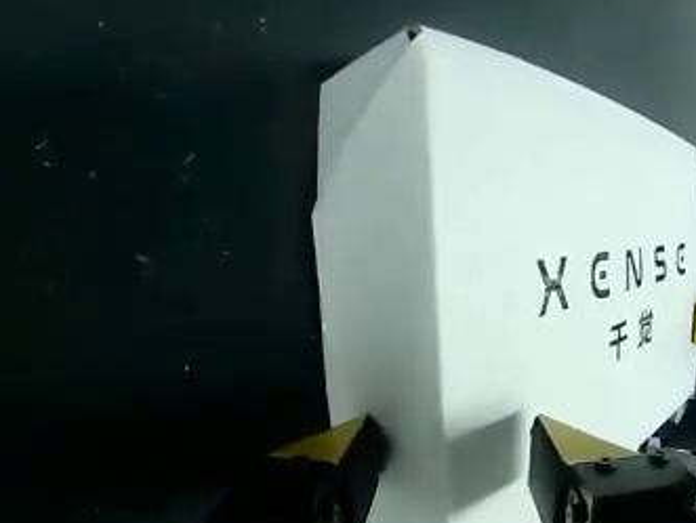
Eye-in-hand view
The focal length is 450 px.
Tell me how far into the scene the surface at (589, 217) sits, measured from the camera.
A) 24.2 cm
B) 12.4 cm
B)

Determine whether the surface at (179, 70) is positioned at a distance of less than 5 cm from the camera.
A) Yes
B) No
B)

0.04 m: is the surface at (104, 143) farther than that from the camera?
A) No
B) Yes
B)

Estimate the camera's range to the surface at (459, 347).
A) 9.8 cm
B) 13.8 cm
A)

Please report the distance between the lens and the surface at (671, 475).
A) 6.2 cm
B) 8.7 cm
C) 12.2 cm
A)

